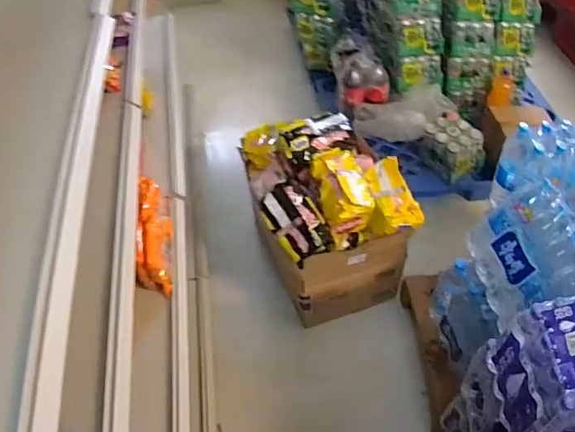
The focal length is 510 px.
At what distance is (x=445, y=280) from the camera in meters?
1.50

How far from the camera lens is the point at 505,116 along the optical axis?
189.9cm

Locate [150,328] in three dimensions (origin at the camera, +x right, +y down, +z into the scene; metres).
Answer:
(-0.328, 0.272, 1.168)

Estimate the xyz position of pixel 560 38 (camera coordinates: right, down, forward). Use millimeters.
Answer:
(1686, -1065, 2557)

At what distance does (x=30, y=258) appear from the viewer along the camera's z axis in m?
0.55

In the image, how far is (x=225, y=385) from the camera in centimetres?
153.8

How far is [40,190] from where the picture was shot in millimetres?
626

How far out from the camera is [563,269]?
112.8 centimetres

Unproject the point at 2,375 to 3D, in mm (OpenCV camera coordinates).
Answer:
(-300, 169, 457)

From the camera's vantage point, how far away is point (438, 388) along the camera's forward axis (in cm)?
156.6

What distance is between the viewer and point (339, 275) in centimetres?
157.3

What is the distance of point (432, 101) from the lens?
1868 millimetres
